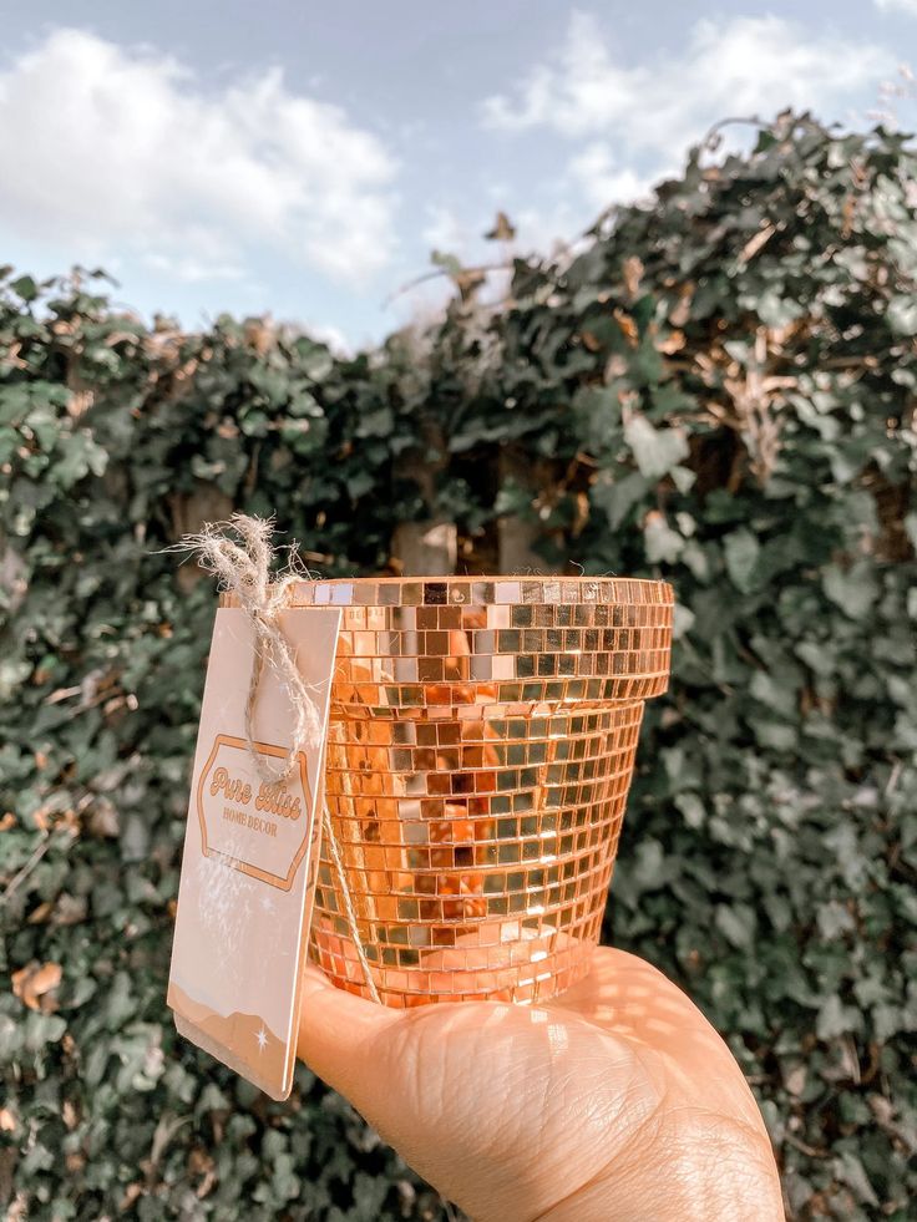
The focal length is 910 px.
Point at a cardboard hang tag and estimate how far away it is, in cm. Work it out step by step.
Pixel: (251, 853)
Edges: (236, 1070), (280, 614)
Span in pixels = √((280 − 236)² + (1070 − 614)²) = 458 px
True span ≈ 10.2 cm
Depth = focal length × true span ÷ span in pixels = 910 × 10.2 ÷ 458 = 20.3 cm
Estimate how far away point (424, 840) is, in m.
0.204
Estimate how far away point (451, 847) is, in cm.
20.4
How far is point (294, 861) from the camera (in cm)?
19.1
